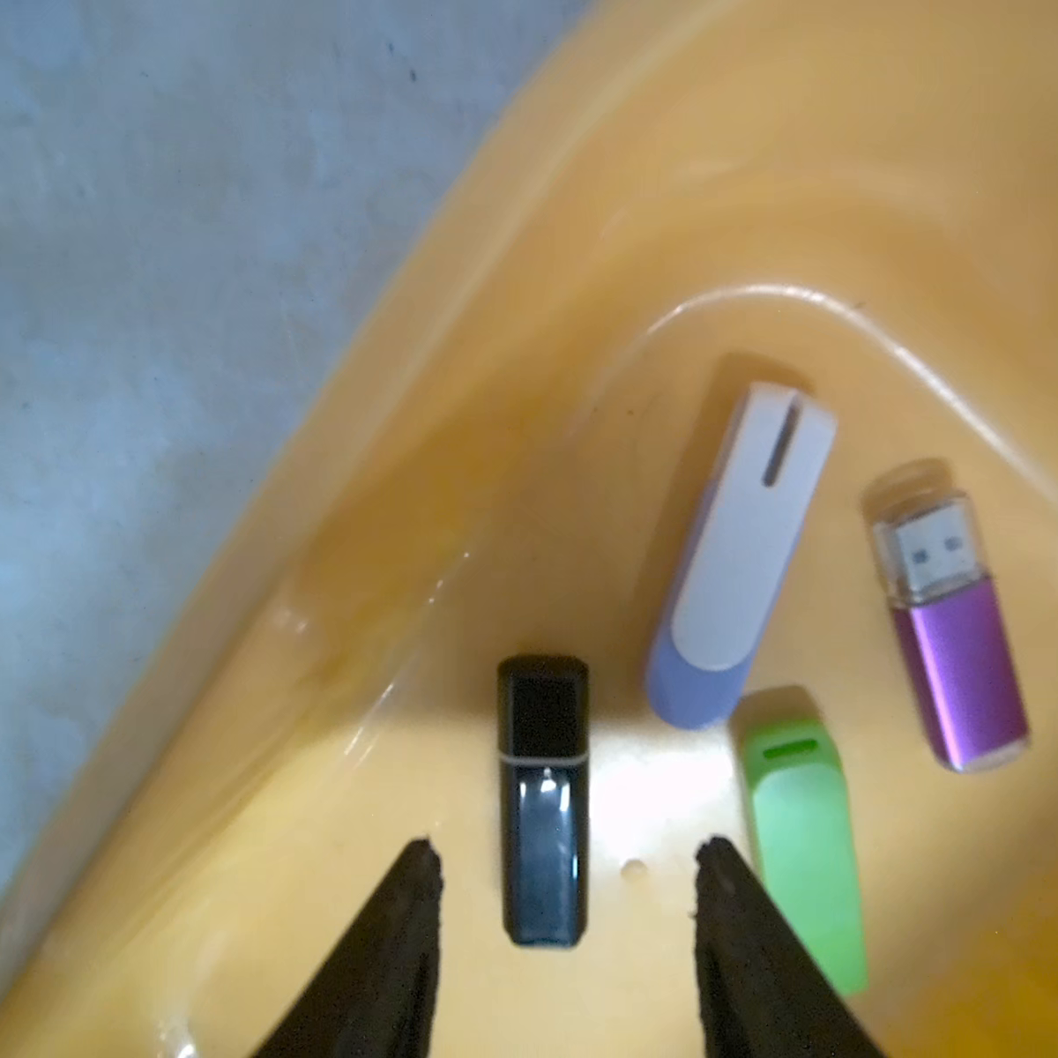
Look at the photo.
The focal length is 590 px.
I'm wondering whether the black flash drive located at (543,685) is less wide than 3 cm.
yes
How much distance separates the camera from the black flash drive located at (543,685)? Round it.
It's roughly 0.11 m from the lens.
